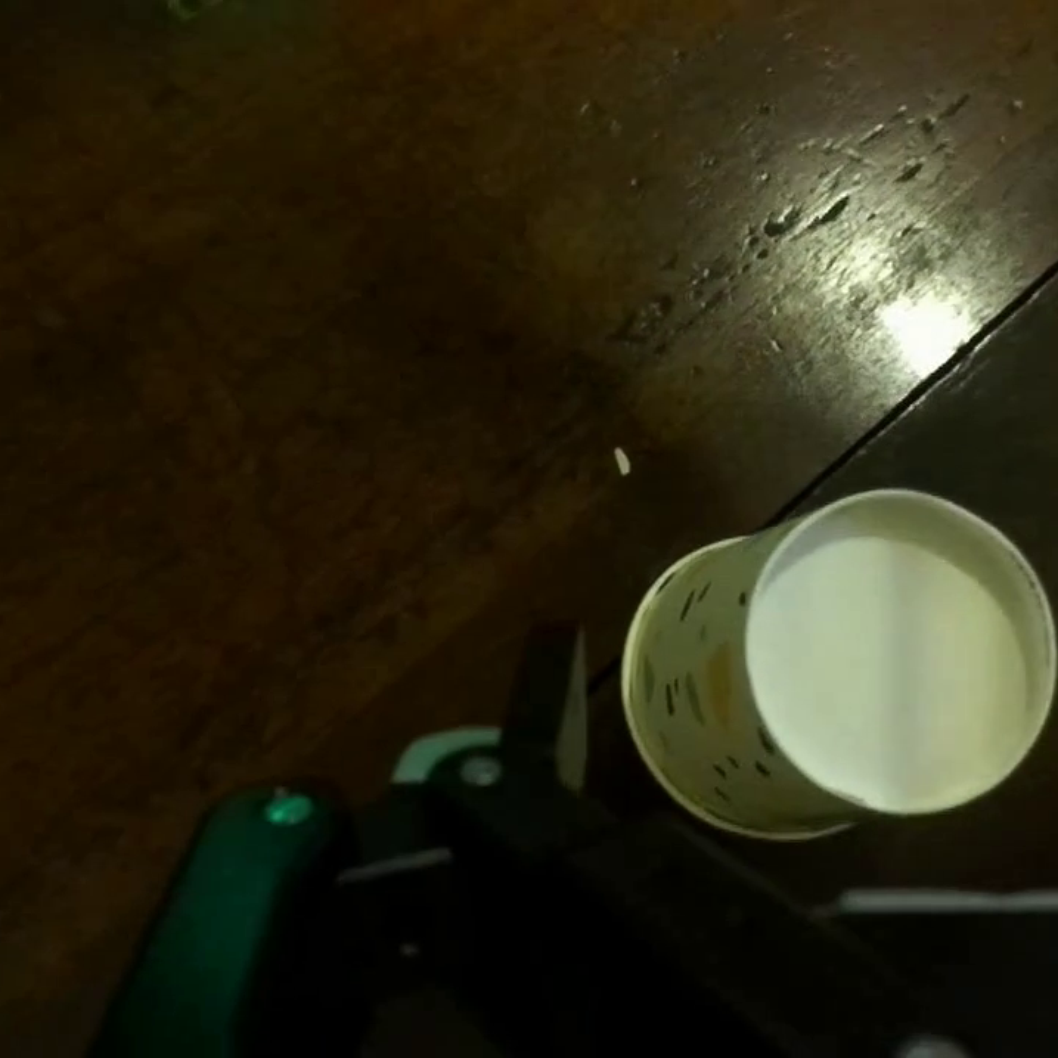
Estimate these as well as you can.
Q1. With the gripper opened to 5 inches, will the cup fit between the fingers?
A. No
B. Yes
A1. B

